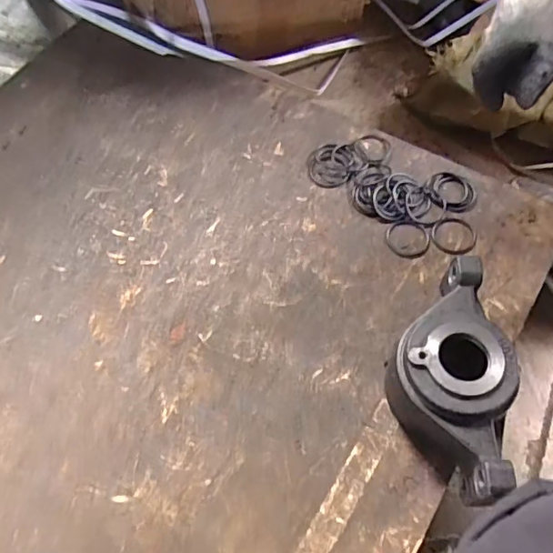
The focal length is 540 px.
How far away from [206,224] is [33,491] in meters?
0.361

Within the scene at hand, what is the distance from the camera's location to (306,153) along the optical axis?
755mm

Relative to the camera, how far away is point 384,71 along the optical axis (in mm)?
1076

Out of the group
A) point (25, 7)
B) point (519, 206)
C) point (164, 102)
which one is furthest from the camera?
point (25, 7)

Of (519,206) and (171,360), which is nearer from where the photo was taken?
(171,360)

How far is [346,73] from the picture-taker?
3.460 feet

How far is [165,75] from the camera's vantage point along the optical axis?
891 millimetres

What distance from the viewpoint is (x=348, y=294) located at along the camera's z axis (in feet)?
2.100

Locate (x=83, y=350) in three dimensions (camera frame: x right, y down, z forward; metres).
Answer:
(-0.221, 0.085, 0.613)

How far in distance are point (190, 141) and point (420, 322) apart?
1.464 ft

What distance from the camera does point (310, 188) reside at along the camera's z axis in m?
0.726

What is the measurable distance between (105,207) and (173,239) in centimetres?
11.2

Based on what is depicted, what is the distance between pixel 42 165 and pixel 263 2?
1.592ft

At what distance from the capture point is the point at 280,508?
520mm

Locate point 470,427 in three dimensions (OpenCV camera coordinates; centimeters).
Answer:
(17.2, 13.4, 47.4)

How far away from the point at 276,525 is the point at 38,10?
1144 mm

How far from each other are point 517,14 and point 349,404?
0.388 metres

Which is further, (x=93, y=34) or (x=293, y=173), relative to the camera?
(x=93, y=34)

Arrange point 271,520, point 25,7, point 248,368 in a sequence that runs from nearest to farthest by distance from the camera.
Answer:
point 271,520, point 248,368, point 25,7

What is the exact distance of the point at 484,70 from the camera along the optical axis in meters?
0.458

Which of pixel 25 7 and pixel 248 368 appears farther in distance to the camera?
pixel 25 7

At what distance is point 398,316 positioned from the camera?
61.9 cm

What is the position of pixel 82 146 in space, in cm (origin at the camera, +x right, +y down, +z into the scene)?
(-28.5, -19.0, 78.7)
